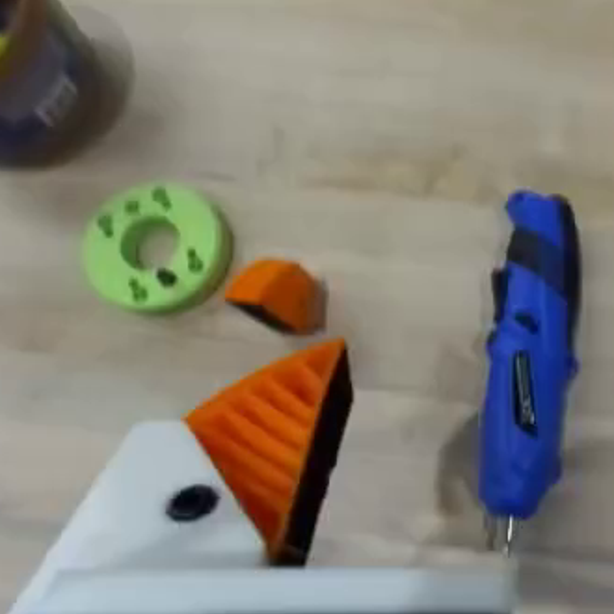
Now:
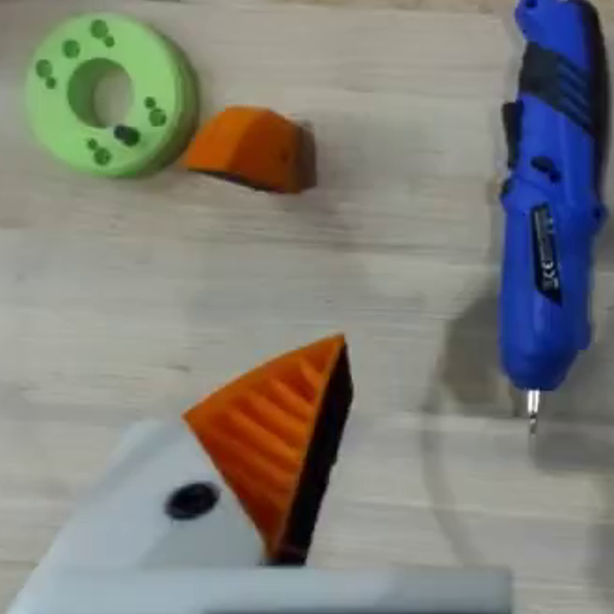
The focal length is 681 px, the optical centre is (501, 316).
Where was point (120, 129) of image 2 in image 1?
[161, 271]
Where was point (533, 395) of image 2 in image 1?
[506, 524]
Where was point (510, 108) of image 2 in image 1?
[498, 274]
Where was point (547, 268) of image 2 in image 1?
[525, 405]
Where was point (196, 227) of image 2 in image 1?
[212, 361]
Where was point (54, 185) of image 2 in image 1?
[91, 317]
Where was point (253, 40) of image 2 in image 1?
[287, 211]
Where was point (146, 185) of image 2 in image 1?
[173, 322]
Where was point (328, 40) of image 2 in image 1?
[350, 214]
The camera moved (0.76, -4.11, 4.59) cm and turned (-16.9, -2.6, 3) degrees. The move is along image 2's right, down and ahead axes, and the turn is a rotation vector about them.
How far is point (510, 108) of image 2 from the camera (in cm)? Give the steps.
Match in image 1: (498, 274)
Lens distortion: small
Without the rotation = (498, 274) rotated by (16.9, 2.6, -3) degrees = (522, 62)
Shift in y = 62 - 108 = -46 px
Pixels from centre = 62 - 316 = -254 px
Depth = (focal length · move down - pixels from centre · move ahead) / shift = (681 · (-4.11) - (-254) · 4.59) / (-46) = (-2798.91 - (-1165.86)) / (-46) = -1633.05 / (-46) = 35.5 cm
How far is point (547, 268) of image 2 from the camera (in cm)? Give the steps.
Match in image 1: (525, 405)
Lens distortion: small
Without the rotation = (525, 405) rotated by (16.9, 2.6, -3) degrees = (556, 200)
Shift in y = 200 - 268 = -68 px
Pixels from centre = 200 - 316 = -116 px
Depth = (focal length · move down - pixels from centre · move ahead) / shift = (681 · (-4.11) - (-116) · 4.59) / (-68) = (-2798.91 - (-532.44)) / (-68) = -2266.47 / (-68) = 33.3 cm
